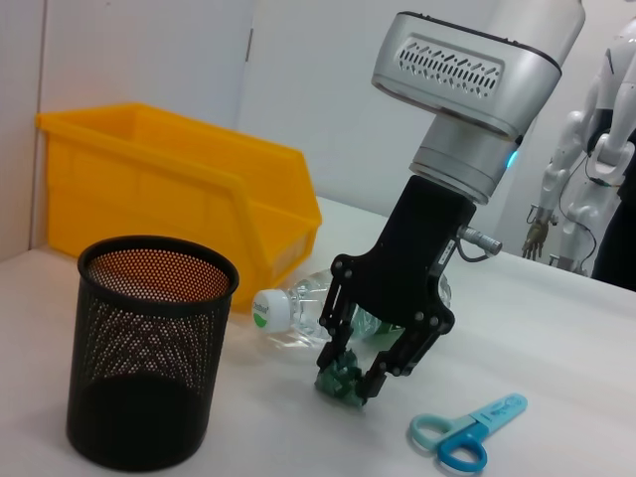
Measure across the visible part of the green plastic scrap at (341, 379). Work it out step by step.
Physical size ≈ 3.5 cm
Edges: (330, 365), (363, 405)
Apparent size = sqrt((363 - 330)^2 + (405 - 365)^2) = 52 px
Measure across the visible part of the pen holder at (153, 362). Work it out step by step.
Physical size ≈ 7.5 cm
Edges: (74, 348), (219, 359)
Apparent size = sqrt((219 - 74)^2 + (359 - 348)^2) = 145 px
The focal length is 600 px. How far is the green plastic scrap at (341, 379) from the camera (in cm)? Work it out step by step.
Distance = focal length * physical size / apparent size = 600 * 3.5 / 52 = 40.4 cm
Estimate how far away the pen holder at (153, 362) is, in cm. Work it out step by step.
Distance = focal length * physical size / apparent size = 600 * 7.5 / 145 = 31.0 cm
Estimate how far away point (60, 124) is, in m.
0.48
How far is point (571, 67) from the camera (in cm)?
226.7
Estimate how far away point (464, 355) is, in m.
0.52
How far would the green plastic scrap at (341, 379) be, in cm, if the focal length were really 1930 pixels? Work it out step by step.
Distance = focal length * physical size / apparent size = 1930 * 3.5 / 52 = 129.9 cm
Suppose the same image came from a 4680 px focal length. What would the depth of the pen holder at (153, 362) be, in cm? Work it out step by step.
Distance = focal length * physical size / apparent size = 4680 * 7.5 / 145 = 242.1 cm
